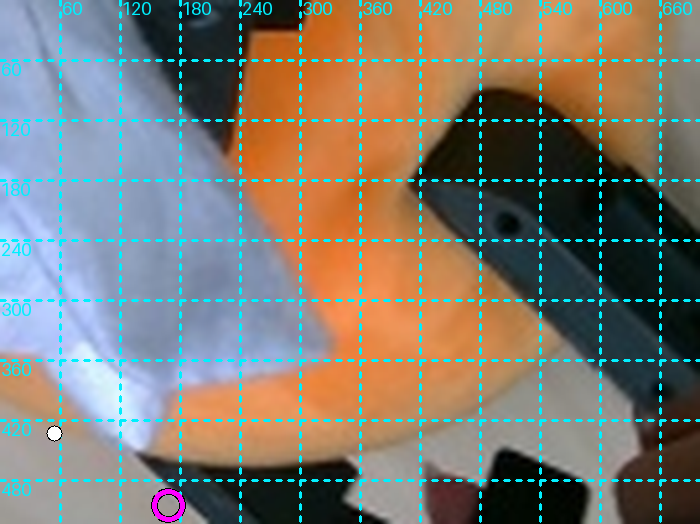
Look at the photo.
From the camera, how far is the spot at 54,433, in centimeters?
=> 33.6 cm
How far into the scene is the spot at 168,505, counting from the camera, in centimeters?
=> 37.4 cm
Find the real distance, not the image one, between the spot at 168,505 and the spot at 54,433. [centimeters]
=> 5.6 cm
